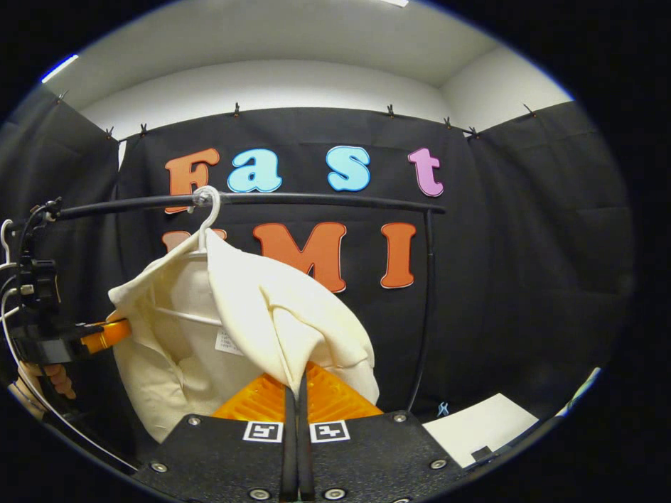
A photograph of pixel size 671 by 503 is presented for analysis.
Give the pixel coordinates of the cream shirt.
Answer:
[263, 317]

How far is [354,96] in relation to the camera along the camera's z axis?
3.275ft

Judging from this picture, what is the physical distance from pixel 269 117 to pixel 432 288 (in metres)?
1.068

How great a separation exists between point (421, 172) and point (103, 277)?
1.577 meters

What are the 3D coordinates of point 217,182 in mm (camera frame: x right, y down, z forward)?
(-498, -352, 842)

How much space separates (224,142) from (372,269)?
0.943m

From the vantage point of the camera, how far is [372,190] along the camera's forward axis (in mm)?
941

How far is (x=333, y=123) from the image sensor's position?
934 mm

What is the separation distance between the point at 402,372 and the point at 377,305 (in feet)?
1.526

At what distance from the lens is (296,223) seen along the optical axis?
2.888 ft

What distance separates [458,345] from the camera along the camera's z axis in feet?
3.345

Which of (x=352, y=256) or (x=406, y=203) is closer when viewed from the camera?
(x=406, y=203)

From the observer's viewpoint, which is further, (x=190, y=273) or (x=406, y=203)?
(x=406, y=203)

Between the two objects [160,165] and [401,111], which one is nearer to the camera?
[160,165]

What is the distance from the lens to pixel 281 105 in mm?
916

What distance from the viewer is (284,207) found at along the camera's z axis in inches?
34.53

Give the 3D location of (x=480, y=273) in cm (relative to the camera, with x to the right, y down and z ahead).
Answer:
(79.4, 12.6, 103.3)

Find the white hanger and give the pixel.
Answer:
(216, 207)

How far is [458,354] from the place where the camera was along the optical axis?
1024 mm
